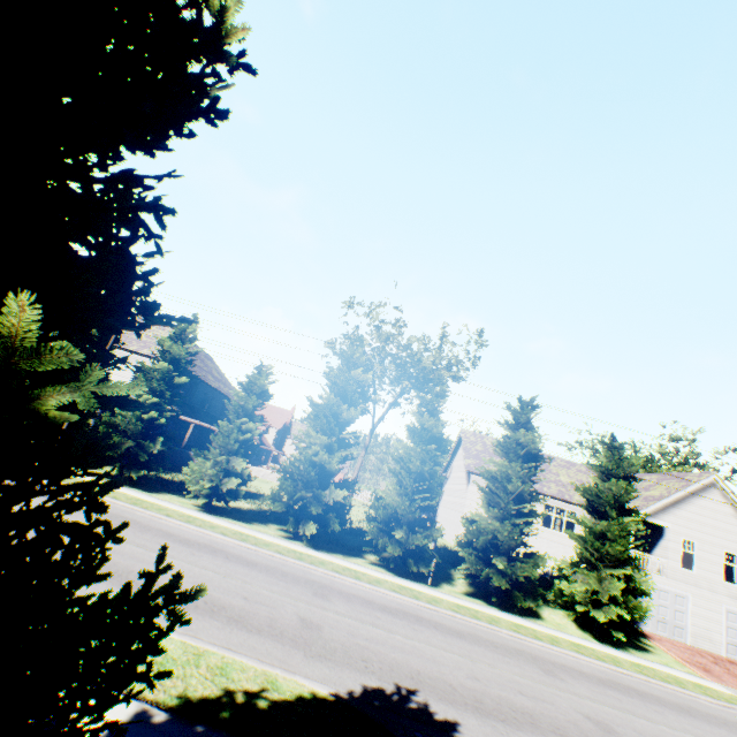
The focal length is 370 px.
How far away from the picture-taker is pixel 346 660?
876 centimetres

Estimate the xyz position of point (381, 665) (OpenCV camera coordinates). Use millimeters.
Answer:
(327, 7311, 9086)

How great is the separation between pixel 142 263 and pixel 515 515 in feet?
73.4

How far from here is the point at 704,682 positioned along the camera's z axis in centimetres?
1697

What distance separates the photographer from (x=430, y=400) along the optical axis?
2209 centimetres

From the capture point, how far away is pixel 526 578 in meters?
18.8

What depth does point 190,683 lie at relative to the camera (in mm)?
6164

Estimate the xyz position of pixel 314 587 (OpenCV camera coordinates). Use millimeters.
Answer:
(-1945, 7967, 13383)

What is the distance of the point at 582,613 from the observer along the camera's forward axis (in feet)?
67.4

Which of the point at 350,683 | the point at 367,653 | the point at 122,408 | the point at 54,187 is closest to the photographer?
the point at 54,187

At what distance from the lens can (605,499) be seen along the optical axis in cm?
2070

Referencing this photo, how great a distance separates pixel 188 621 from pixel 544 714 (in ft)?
36.8

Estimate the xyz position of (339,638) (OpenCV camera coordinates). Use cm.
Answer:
(-78, 721, 984)

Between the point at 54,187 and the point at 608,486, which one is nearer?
the point at 54,187

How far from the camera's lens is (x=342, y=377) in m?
21.8

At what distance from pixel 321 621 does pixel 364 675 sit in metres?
2.62

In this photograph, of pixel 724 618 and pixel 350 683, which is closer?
pixel 350 683

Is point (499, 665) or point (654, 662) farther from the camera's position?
point (654, 662)

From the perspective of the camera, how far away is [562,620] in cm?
1967

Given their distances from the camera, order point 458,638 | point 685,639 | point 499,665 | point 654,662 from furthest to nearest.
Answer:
point 685,639, point 654,662, point 458,638, point 499,665

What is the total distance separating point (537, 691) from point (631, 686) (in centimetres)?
623

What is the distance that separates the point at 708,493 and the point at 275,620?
3133 cm

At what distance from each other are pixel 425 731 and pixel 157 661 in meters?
5.12
